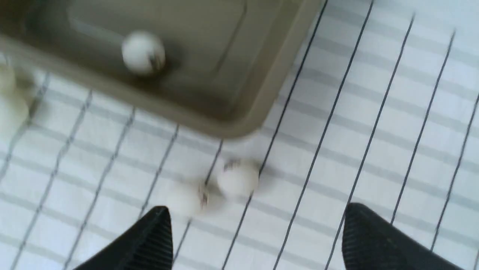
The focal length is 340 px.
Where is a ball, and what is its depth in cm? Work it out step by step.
Location: (142, 46)
Endpoints: (122, 56), (164, 50)
Span in pixels = √((164 - 122)² + (56 - 50)²) = 42 px
Actual span ≈ 4.1 cm
Depth = focal length · actual span / span in pixels = 340 · 4.1 / 42 = 33.2 cm
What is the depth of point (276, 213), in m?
0.350
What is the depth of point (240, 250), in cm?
34.3
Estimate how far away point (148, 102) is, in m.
0.270
